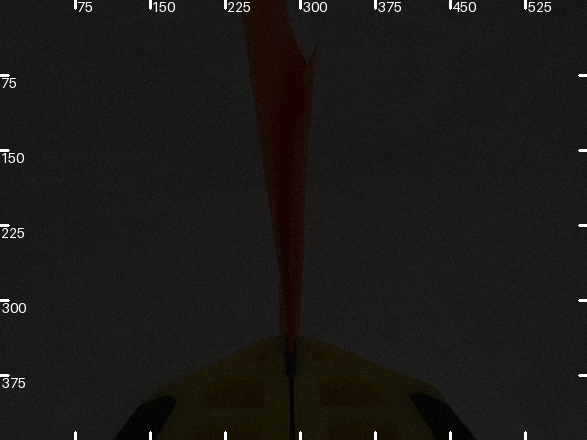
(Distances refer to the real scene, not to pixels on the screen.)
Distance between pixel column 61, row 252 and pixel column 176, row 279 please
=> 93 millimetres
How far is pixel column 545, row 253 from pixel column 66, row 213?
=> 358 millimetres
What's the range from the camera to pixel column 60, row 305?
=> 270 millimetres
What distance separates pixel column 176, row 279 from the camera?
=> 267 millimetres
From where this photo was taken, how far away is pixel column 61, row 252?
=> 273 millimetres
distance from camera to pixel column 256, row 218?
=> 268 millimetres
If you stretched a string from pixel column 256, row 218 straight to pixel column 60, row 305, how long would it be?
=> 162 millimetres
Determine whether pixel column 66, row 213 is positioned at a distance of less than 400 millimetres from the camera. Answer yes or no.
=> yes
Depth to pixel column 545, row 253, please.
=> 256 millimetres
